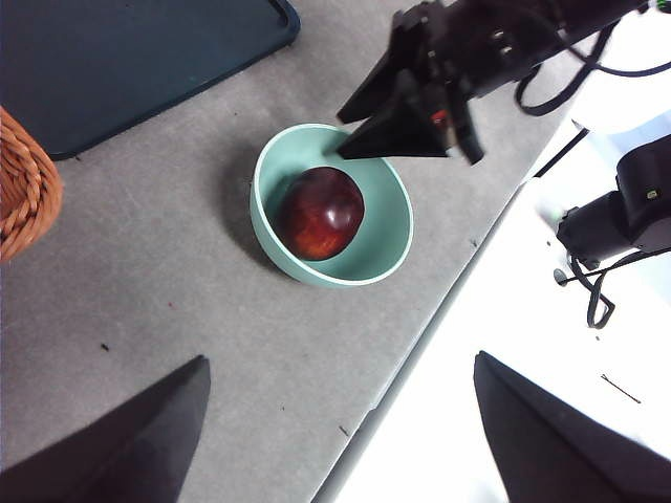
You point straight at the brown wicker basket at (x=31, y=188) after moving 148 millimeters to the left and 20 millimeters up.
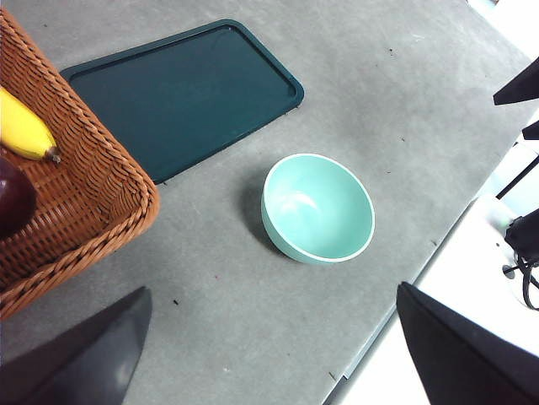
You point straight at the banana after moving 207 millimeters to the left and 13 millimeters up.
